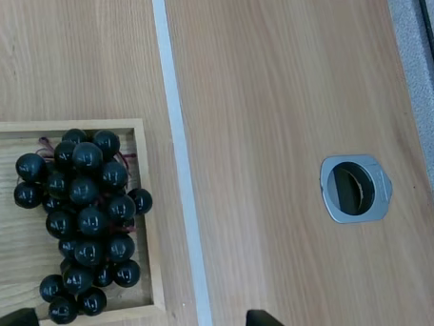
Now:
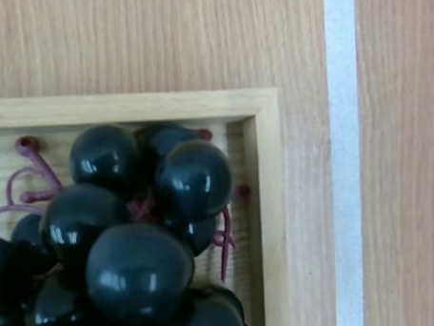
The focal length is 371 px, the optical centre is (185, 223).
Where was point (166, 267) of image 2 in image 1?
[97, 158]
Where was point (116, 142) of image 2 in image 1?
[81, 135]
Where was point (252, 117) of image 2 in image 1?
[133, 129]
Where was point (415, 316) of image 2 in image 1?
[223, 222]
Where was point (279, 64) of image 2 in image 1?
[148, 114]
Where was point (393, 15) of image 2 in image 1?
[195, 97]
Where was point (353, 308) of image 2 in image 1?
[192, 217]
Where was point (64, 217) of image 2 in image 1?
[63, 153]
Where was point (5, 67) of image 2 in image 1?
[35, 115]
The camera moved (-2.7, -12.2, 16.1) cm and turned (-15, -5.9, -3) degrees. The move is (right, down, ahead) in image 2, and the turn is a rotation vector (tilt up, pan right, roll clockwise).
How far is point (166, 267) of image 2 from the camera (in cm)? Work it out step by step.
Same point in image 1: (97, 158)
Lens distortion: small
Without the rotation = (97, 158) rotated by (15, 5.9, 3) degrees = (137, 49)
Disparity in y = 49 - 267 = -218 px
Pixels from centre = 49 - 223 = -174 px
Depth = (focal length · move down - pixels from centre · move ahead) / disparity = (371 · (-12.2) - (-174) · 16.1) / (-218) = (-4526.2 - (-2801.4)) / (-218) = -1724.8 / (-218) = 7.9 cm
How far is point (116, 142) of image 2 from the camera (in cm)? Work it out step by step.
Same point in image 1: (81, 135)
Lens distortion: small
Without the rotation = (81, 135) rotated by (15, 5.9, 3) degrees = (120, 22)
Disparity in y = 22 - 142 = -120 px
Pixels from centre = 22 - 223 = -201 px
Depth = (focal length · move down - pixels from centre · move ahead) / disparity = (371 · (-12.2) - (-201) · 16.1) / (-120) = (-4526.2 - (-3236.1)) / (-120) = -1290.1 / (-120) = 10.8 cm
